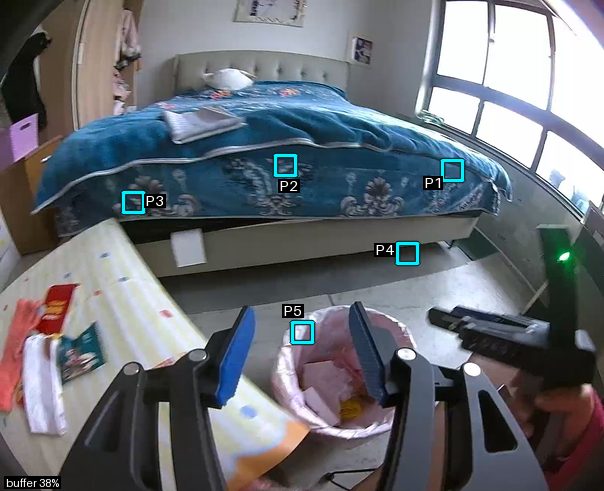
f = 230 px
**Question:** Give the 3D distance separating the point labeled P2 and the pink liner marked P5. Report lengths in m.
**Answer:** 0.345

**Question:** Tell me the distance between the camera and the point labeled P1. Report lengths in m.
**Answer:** 0.622

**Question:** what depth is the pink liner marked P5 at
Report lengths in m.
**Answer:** 0.399

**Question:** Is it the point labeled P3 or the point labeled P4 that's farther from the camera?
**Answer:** point labeled P4

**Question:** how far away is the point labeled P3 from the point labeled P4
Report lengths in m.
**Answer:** 1.108

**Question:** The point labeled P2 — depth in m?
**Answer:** 0.480

